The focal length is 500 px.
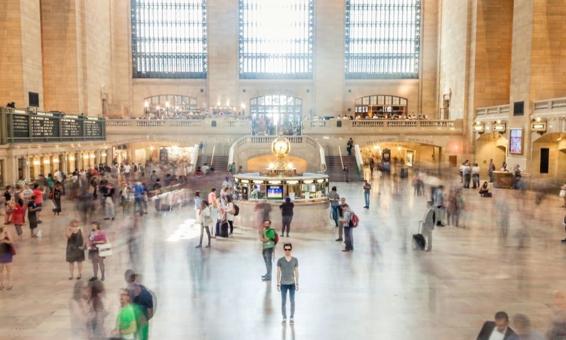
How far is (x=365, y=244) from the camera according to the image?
14.3 metres

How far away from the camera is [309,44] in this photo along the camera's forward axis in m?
48.1

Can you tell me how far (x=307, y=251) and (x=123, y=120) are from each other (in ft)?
97.1

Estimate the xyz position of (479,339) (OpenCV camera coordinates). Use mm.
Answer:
(2361, 2028, 5953)

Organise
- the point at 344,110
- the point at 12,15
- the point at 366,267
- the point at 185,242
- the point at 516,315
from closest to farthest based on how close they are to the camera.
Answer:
1. the point at 516,315
2. the point at 366,267
3. the point at 185,242
4. the point at 12,15
5. the point at 344,110

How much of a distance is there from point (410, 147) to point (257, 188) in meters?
32.4

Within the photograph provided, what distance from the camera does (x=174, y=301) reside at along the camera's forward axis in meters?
9.41

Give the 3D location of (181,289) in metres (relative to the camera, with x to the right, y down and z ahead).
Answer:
(-2.07, 2.43, 10.11)

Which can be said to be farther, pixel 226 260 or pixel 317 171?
pixel 317 171

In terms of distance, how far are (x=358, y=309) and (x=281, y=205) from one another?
6.57 meters

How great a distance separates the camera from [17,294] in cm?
980

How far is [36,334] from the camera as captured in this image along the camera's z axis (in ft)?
25.6

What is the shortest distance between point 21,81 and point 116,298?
2662 cm

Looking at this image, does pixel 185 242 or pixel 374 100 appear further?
pixel 374 100

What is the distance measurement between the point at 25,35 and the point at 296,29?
2487 cm

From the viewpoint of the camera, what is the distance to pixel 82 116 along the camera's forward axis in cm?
3362

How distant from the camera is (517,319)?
584 cm

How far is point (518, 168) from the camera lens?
1094 inches

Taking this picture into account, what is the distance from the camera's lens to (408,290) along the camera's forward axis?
1009 centimetres

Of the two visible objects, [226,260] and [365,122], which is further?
[365,122]

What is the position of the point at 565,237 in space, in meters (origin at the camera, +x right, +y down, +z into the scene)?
(8.75, 2.09, 15.34)

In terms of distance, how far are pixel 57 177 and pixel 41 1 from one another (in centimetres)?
1974

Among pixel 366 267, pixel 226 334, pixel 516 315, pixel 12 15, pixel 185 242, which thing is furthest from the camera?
pixel 12 15
